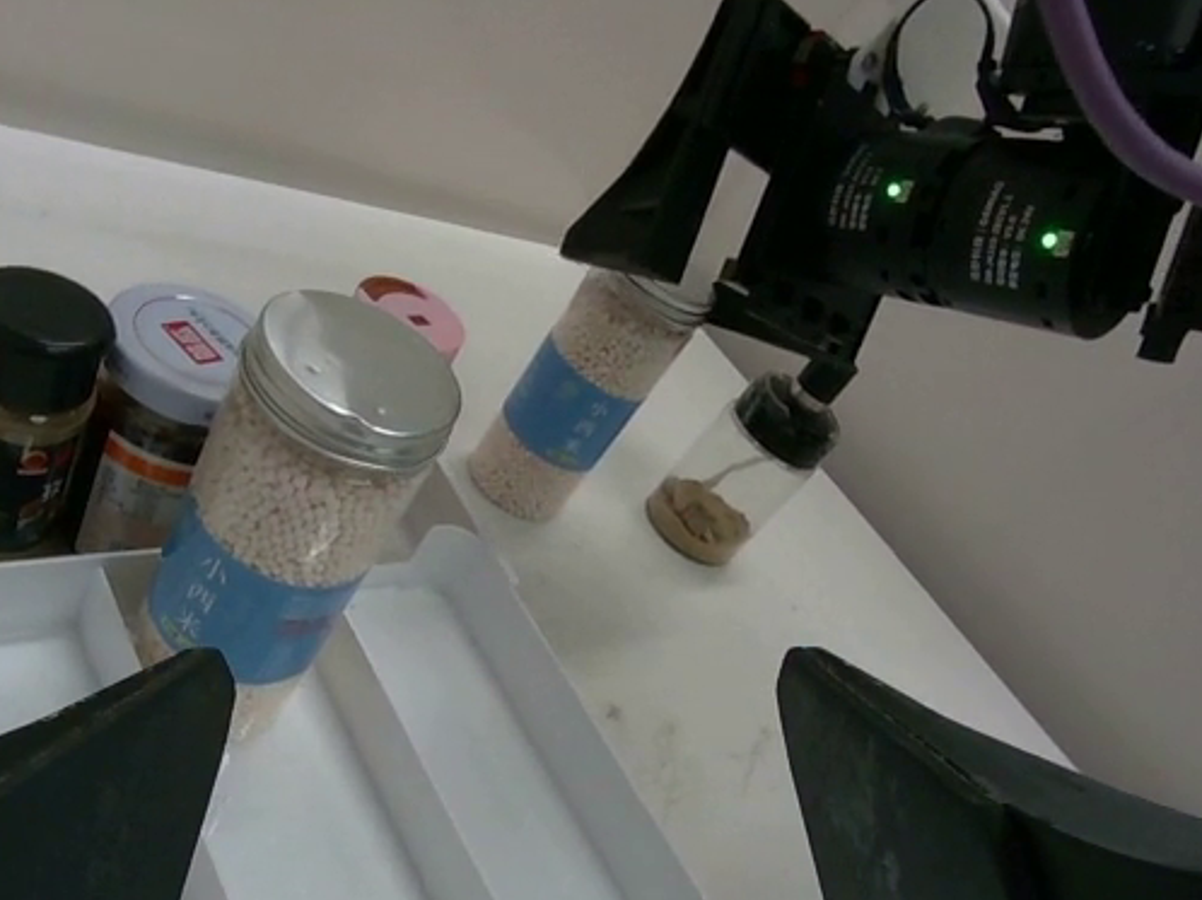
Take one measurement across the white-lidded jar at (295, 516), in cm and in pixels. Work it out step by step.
Actual size ≈ 5.5 cm
Edge pixels: (200, 459), (372, 563)
Size in pixels = √((372 − 200)² + (563 − 459)²) = 201 px
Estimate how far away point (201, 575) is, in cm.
26.9
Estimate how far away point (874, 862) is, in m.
0.108
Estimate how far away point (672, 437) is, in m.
0.666
